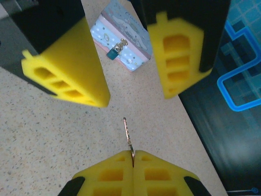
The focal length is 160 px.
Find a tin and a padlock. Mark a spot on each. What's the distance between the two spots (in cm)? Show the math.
Tin: pixel (130, 36), depth ≈ 42.9 cm
Padlock: pixel (114, 50), depth ≈ 43.8 cm
Difference across the image ≈ 5.6 cm
Depth difference = 43.8 − 42.9 = 0.9 cm
Straight-line distance = √(difference across the image² + depth difference²) = √(5.6² + 0.9²) = 5.7 cm
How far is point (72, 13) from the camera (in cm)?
9.3
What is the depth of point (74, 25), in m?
0.094
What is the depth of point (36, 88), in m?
0.280
